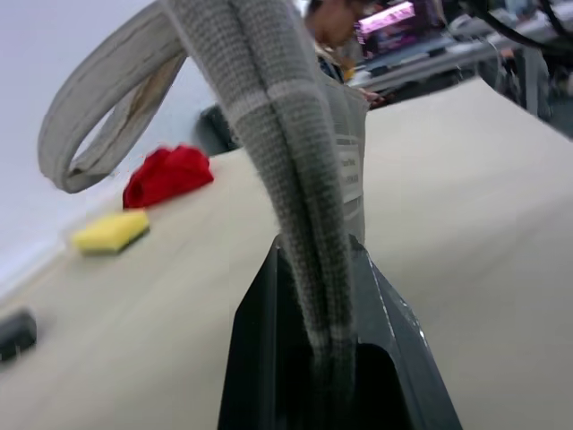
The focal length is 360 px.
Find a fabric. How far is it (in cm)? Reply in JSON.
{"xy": [170, 174], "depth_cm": 64.5}
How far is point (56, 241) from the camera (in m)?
0.570
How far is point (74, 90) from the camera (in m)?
0.078
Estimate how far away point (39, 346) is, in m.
0.330
